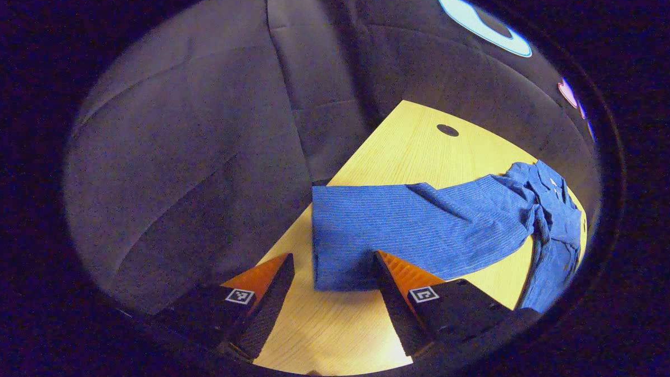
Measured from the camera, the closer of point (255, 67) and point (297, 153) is point (255, 67).
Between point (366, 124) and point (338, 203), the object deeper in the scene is point (366, 124).
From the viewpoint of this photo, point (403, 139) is 0.320 m away.
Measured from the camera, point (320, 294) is 0.139 m away.
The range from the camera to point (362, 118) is 0.621 m.
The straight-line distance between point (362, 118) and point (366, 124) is 0.038 m.
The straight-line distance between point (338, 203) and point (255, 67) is 0.454 m.
